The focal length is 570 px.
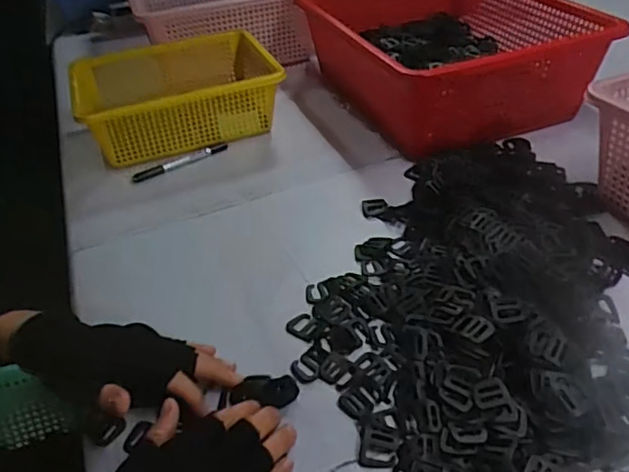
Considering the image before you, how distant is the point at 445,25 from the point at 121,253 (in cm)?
64.2

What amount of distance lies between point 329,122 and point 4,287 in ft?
1.733

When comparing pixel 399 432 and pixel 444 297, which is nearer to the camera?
pixel 399 432

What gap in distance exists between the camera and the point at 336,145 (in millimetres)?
748

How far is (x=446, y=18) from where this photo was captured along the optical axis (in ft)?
3.064

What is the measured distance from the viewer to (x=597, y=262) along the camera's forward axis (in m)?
0.536

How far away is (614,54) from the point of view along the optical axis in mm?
1104

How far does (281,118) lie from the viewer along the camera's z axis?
2.621 feet

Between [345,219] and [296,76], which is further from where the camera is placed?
[296,76]

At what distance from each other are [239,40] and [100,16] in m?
0.437

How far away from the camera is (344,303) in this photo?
524 millimetres

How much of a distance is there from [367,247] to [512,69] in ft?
1.181

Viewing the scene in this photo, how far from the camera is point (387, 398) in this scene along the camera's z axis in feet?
1.448

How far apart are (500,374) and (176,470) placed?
9.63 inches

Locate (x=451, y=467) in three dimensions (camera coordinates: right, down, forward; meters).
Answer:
(0.090, 0.153, 0.380)

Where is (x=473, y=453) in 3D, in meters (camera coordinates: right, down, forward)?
(0.108, 0.147, 0.388)

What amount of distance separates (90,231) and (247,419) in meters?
0.332

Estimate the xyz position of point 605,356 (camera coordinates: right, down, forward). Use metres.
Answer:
(0.230, 0.095, 0.454)

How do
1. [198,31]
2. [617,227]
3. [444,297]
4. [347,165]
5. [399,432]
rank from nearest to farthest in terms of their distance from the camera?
1. [399,432]
2. [444,297]
3. [617,227]
4. [347,165]
5. [198,31]

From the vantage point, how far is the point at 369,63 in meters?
0.694

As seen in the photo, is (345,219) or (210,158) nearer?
(345,219)

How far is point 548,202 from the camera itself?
2.001 ft

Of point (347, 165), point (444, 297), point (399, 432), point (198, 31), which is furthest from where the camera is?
point (198, 31)
